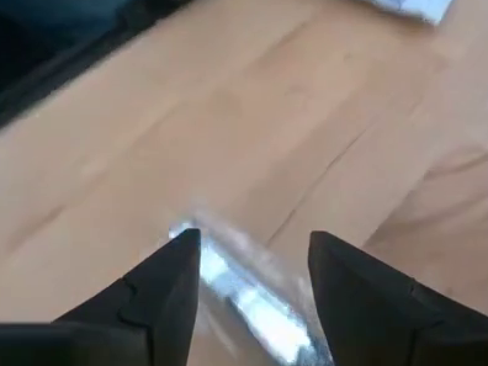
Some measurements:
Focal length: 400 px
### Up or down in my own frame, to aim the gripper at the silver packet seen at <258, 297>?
down

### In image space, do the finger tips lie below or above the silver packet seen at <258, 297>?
above

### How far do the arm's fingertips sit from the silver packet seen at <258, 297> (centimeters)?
3.5

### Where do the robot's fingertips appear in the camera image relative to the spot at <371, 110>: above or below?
below

